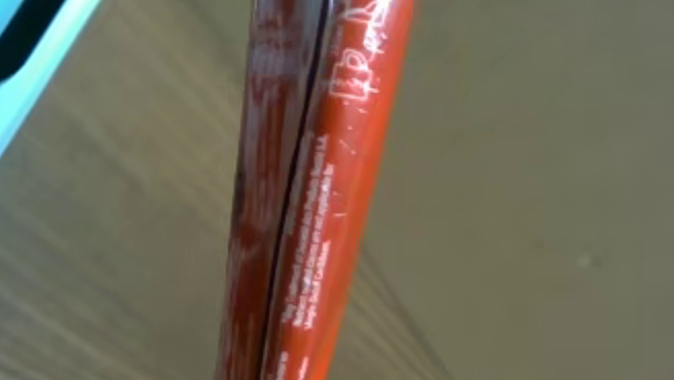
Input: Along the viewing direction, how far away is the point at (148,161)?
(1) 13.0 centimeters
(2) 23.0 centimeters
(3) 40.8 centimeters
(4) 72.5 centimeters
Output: 2
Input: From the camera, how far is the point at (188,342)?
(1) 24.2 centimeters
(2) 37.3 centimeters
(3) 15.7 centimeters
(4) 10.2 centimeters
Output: 1
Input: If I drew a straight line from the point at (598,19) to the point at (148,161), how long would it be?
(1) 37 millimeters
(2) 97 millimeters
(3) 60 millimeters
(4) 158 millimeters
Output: 4
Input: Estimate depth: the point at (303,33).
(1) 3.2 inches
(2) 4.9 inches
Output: 1
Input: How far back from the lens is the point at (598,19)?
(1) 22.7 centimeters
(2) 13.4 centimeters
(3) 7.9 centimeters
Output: 1
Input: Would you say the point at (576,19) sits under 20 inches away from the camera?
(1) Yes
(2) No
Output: 1
